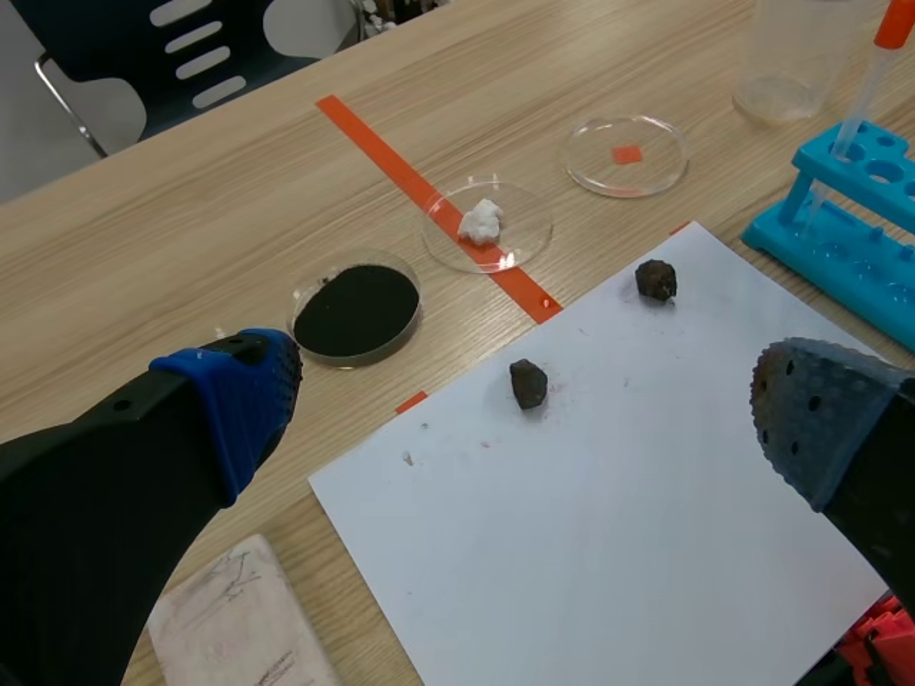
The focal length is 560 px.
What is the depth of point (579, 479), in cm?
29.3
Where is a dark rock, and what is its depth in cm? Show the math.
Pixel: (529, 382)
Edge pixels: (526, 358), (533, 408)
Size in the image = sqrt((533 - 526)**2 + (408 - 358)**2) = 50 px
Physical size ~ 2.8 cm
Distance from the camera = focal length * physical size / size in the image = 560 * 2.8 / 50 = 31.4 cm
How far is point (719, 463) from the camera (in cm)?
29.0
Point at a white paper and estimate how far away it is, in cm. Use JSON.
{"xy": [602, 500], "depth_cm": 28.5}
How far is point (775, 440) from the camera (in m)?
0.10
